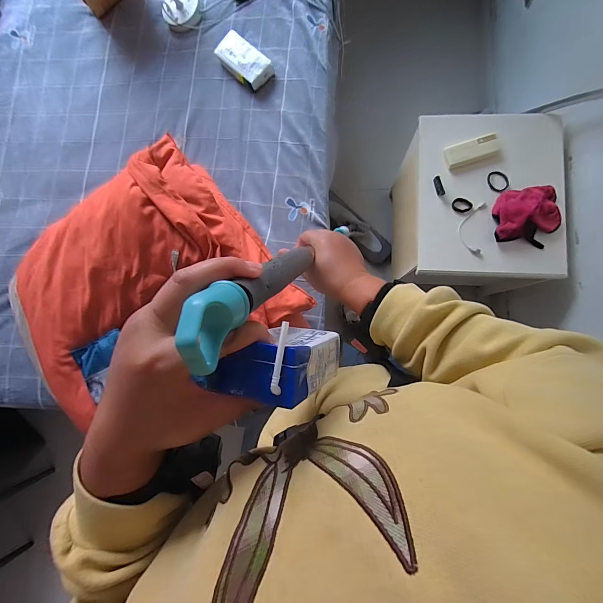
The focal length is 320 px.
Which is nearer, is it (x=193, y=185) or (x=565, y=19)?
(x=193, y=185)

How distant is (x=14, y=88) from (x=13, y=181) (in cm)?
35.6

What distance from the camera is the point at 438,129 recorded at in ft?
2.949

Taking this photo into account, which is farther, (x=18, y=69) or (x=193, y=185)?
(x=18, y=69)

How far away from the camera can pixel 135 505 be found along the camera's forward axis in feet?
0.783

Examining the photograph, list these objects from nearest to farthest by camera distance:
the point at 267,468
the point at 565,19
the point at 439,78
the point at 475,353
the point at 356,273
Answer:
the point at 267,468
the point at 475,353
the point at 356,273
the point at 565,19
the point at 439,78

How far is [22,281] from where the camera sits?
0.818m

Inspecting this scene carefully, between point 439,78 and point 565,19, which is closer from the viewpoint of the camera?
point 565,19

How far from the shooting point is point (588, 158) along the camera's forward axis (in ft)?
2.761

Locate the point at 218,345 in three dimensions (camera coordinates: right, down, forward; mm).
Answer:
(-49, 26, 191)

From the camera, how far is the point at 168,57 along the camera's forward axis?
106.7cm

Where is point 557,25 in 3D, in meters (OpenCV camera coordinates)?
(0.794, -0.855, 0.999)

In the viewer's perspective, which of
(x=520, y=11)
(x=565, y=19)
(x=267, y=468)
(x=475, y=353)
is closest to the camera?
(x=267, y=468)

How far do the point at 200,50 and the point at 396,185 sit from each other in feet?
2.636

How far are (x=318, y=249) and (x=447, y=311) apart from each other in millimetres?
191

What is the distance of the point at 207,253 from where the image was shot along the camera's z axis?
0.763m

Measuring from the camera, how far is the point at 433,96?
5.308 ft

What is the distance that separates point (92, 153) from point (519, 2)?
1.516 metres

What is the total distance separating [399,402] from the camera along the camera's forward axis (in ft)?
0.779

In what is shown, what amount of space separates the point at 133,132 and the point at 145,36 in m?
0.344

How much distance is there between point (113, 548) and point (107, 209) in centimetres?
72.6

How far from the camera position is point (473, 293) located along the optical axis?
1.376 metres

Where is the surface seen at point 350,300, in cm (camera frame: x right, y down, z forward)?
(6.4, -0.1, 42.2)
